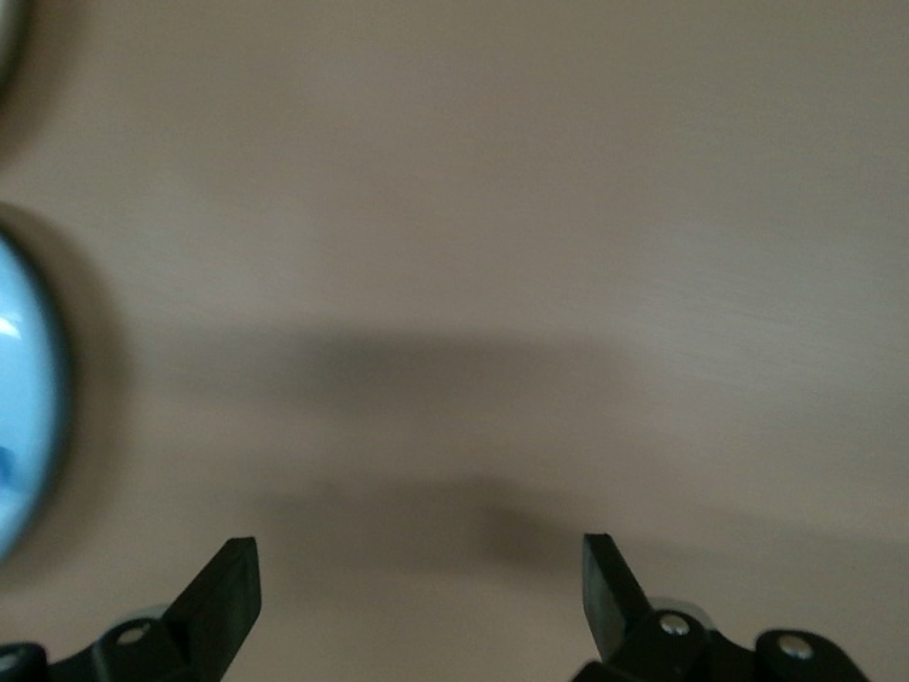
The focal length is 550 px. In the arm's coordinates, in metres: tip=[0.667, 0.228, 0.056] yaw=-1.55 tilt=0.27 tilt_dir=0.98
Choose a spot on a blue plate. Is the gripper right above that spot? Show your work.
Blue plate: at (33, 351)
Spot straight below the gripper: (462, 495)
Error right in the picture ~ -0.195 m
Error up in the picture ~ 0.062 m
Picture right, in the arm's axes = (cos(yaw), sin(yaw)) = (cos(-1.55), sin(-1.55)) = (0.021, -1.000)
Picture up, in the arm's axes = (-sin(yaw), cos(yaw)) = (1.000, 0.021)
Move = error right * picture right + error up * picture up = -0.195 * (0.021, -1.000) + 0.062 * (1.000, 0.021) = (0.058, 0.196) m
New position = tip + move = (0.667, 0.228) + (0.058, 0.196) = (0.725, 0.424) m
Length of the move = sqrt(0.058**2 + 0.196**2) = 0.204 m
Lined up (within 0.02 m)? 0.204 >= 0.02, so no
